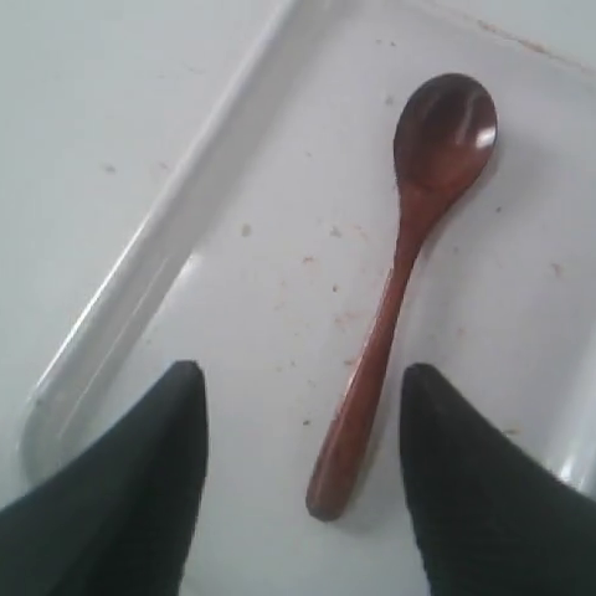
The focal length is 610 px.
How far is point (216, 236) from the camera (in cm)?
25.8
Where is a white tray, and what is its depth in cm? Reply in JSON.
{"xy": [541, 286], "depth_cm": 25.0}
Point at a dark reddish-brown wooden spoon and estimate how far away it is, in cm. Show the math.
Location: (445, 139)
Edges: (317, 518), (465, 76)
Size in the image = sqrt((465 - 317)**2 + (518 - 76)**2) = 466 px
Physical size ~ 18.4 cm
Depth = focal length * physical size / size in the image = 610 * 18.4 / 466 = 24.1 cm
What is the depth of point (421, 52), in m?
0.283
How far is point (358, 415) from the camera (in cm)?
22.7
